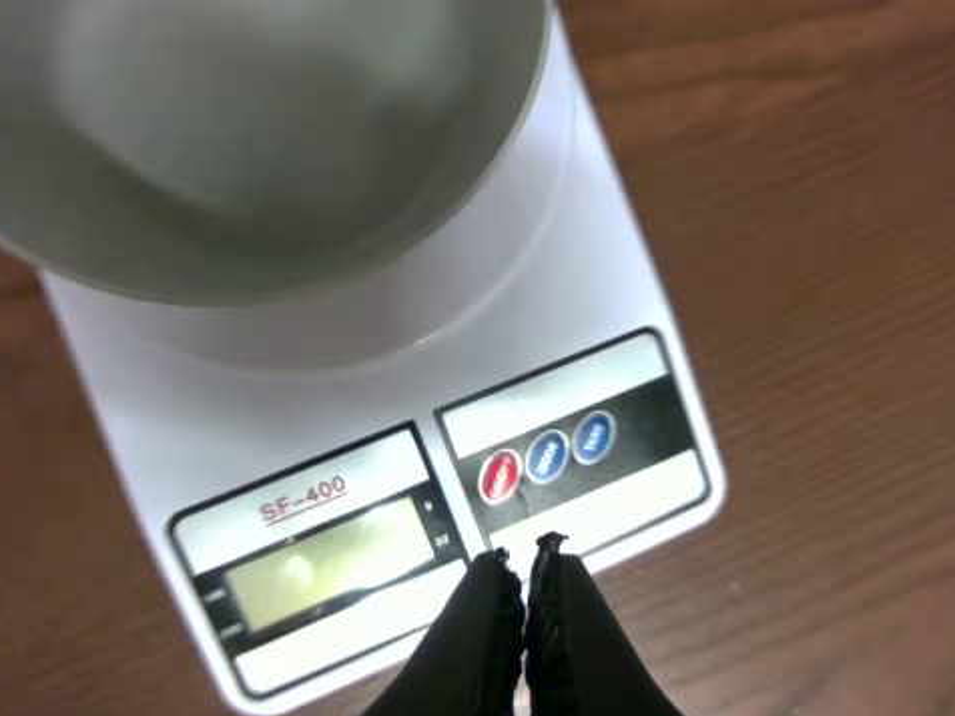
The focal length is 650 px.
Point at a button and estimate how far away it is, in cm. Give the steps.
Position in the image: (546, 452)
Opposite edges: (534, 482), (559, 432)
Size in pixels = √((559 − 534)² + (482 − 432)²) = 56 px
Physical size ≈ 1.6 cm
Depth = focal length × physical size / size in pixels = 650 × 1.6 / 56 = 18.6 cm
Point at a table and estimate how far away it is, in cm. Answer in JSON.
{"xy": [927, 263], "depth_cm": 22.6}
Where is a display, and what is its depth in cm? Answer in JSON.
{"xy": [328, 562], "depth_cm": 17.3}
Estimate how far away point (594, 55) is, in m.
0.211
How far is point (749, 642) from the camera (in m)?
0.209
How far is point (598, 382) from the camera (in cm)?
18.5
